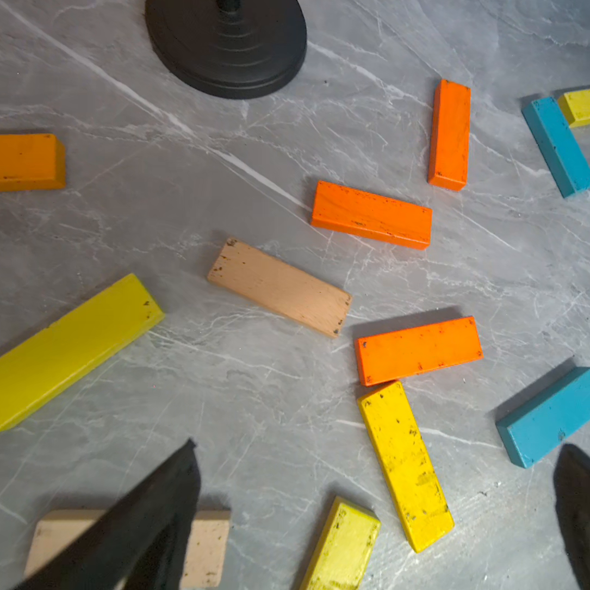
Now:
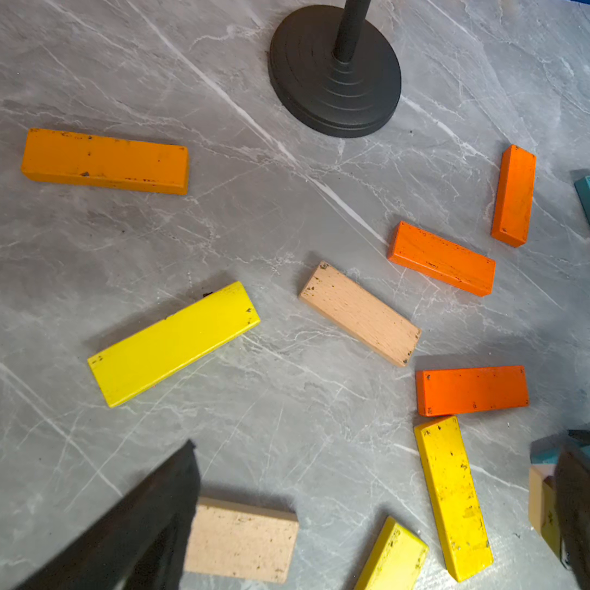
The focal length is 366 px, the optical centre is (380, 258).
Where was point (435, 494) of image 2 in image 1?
[384, 466]
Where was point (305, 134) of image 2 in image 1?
[201, 101]
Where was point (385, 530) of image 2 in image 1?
[332, 512]
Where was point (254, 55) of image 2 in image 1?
[130, 21]
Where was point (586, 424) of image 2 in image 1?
[551, 367]
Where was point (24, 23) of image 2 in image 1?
out of view
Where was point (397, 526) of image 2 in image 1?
[342, 506]
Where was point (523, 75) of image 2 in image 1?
[451, 2]
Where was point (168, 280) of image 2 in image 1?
[55, 285]
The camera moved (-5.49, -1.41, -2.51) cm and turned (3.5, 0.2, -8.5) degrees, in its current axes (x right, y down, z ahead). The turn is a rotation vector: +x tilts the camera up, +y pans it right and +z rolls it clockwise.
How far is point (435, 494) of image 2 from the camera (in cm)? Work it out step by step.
In image 1: (384, 466)
Lens distortion: small, but non-square pixels can throw off triangulation
Depth ≈ 24.8 cm
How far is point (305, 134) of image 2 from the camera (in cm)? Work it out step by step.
In image 1: (201, 101)
Lens distortion: small, but non-square pixels can throw off triangulation
Depth ≈ 29.7 cm
